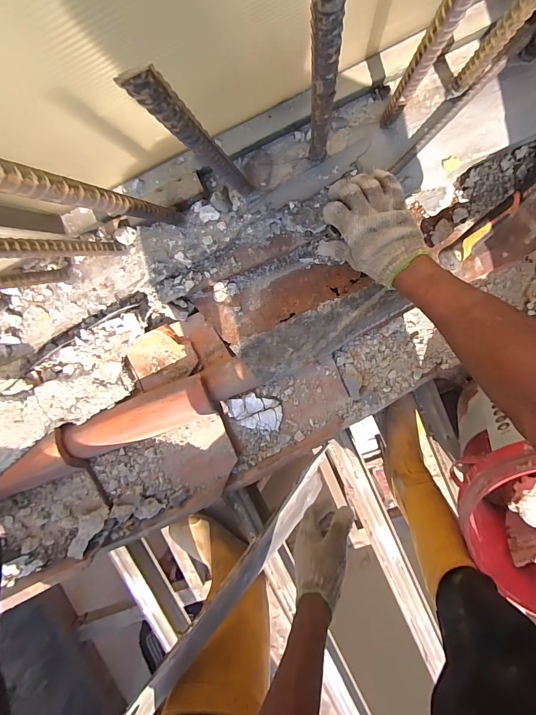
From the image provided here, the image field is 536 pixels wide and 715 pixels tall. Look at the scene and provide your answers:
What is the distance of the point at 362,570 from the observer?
1.05 m

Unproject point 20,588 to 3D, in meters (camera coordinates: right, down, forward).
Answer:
(-0.371, 0.340, 0.574)

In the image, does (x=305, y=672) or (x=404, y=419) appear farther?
(x=404, y=419)

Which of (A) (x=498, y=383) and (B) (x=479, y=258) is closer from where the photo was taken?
(A) (x=498, y=383)

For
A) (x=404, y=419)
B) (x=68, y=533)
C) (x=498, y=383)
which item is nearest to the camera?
(x=498, y=383)

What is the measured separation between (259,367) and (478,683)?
0.51 m

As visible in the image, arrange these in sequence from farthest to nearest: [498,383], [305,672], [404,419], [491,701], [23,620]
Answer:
[23,620], [404,419], [491,701], [305,672], [498,383]

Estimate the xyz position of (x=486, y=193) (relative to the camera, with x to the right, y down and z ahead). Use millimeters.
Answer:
(435, -329, 632)

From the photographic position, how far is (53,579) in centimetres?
57.7

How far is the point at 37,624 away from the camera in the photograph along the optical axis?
1320 millimetres

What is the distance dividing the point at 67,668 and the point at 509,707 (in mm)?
1573

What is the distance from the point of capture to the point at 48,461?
1.709ft

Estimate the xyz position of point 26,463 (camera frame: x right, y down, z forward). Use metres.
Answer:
(-0.341, 0.145, 0.522)

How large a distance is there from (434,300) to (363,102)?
0.31 meters

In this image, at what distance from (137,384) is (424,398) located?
0.59 m

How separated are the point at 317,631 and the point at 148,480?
0.32 meters

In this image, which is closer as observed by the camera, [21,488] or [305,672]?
[305,672]

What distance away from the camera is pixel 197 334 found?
23.83 inches

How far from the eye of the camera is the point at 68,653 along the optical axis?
4.695 ft

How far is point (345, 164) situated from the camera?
460 millimetres

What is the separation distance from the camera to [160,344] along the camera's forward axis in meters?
0.58

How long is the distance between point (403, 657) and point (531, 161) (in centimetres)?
119.9

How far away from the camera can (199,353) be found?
60.9 centimetres
